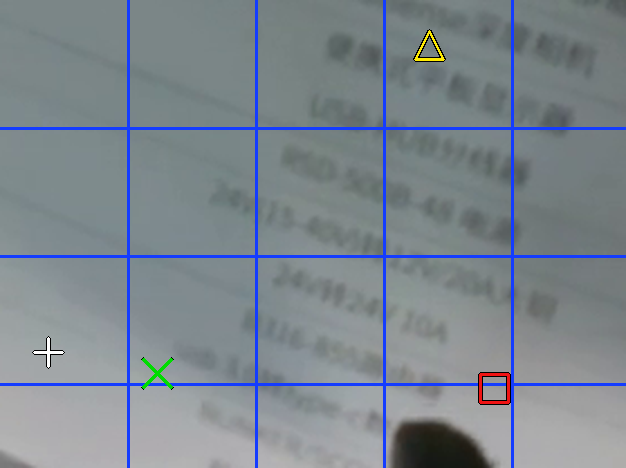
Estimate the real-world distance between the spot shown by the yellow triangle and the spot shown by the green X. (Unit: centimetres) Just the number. 4.0
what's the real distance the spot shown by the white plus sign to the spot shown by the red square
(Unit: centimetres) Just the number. 4.2
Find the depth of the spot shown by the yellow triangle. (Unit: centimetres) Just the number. 10.9
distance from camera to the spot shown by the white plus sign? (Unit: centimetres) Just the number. 12.8
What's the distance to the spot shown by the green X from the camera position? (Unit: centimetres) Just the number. 12.5
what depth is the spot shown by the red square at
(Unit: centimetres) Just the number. 11.6
